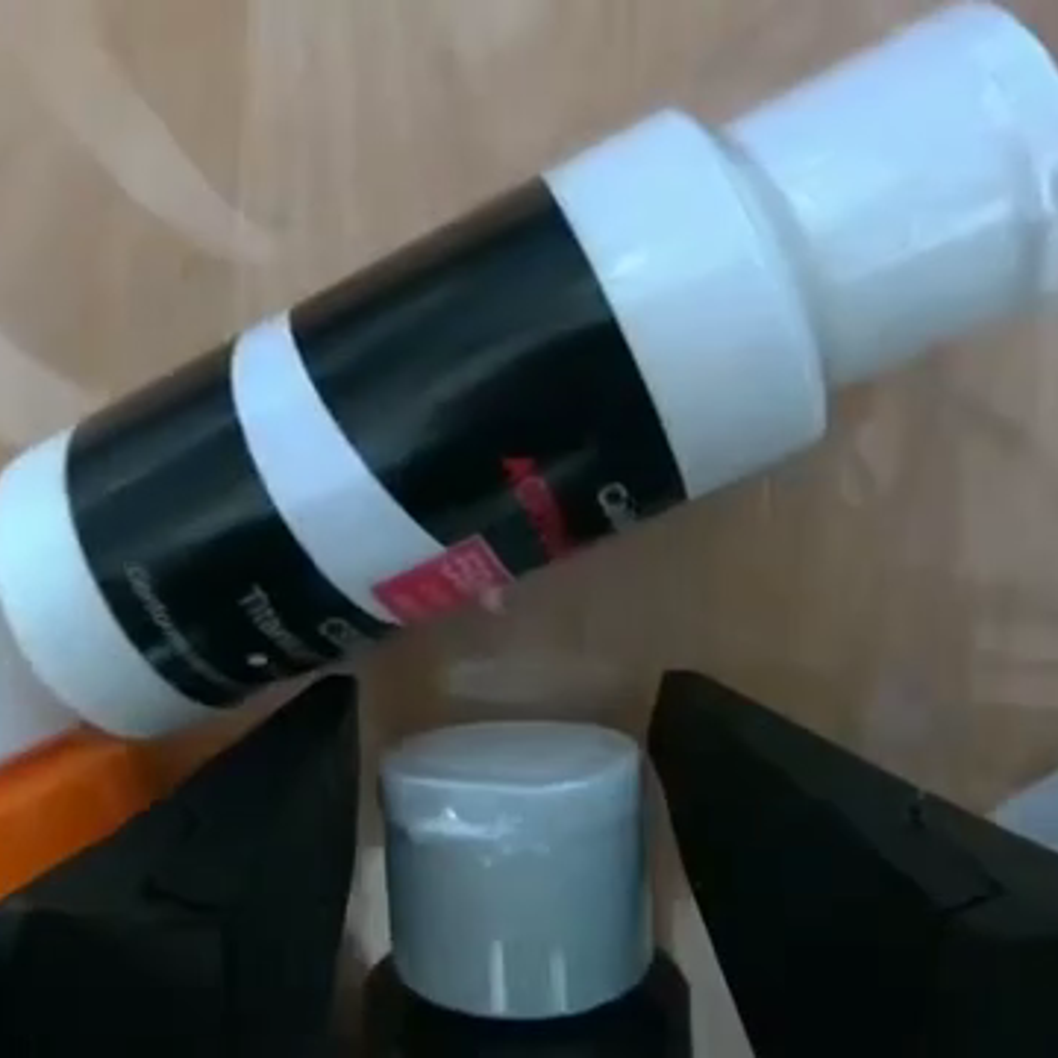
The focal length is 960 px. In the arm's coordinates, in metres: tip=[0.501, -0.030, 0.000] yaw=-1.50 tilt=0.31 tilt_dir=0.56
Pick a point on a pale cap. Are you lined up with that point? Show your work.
Pale cap: pixel (498, 839)
Spot straight below the gripper: (504, 705)
Offset right in the image ≈ 0.001 m
Offset up in the image ≈ -0.007 m
Image right, in the arm's axes = (cos(yaw), sin(yaw)) = (cos(-1.50), sin(-1.50)) = (0.071, -0.997)
Image up, in the arm's axes = (-sin(yaw), cos(yaw)) = (0.997, 0.071)
Move = offset right × image right + offset up × image up = 0.001 × (0.071, -0.997) + (-0.007) × (0.997, 0.071) = (-0.007, -0.001) m
New position = tip + move = (0.501, -0.030) + (-0.007, -0.001) = (0.494, -0.031) m
Distance to move = √((-0.007)² + (-0.001)²) = 0.007 m
Lined up (within 0.02 m)? 0.007 < 0.02, so yes
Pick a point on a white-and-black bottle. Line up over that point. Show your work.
White-and-black bottle: pixel (439, 442)
Spot straight below the gripper: (504, 705)
Offset right in the image ≈ -0.003 m
Offset up in the image ≈ 0.029 m
Image right, in the arm's axes = (cos(yaw), sin(yaw)) = (cos(-1.50), sin(-1.50)) = (0.071, -0.997)
Image up, in the arm's axes = (-sin(yaw), cos(yaw)) = (0.997, 0.071)
Move = offset right × image right + offset up × image up = -0.003 × (0.071, -0.997) + 0.029 × (0.997, 0.071) = (0.029, 0.005) m
New position = tip + move = (0.501, -0.030) + (0.029, 0.005) = (0.530, -0.025) m
Distance to move = √(0.029² + 0.005²) = 0.029 m
Lined up before the move (within 0.02 m)? 0.029 ≥ 0.02, so no
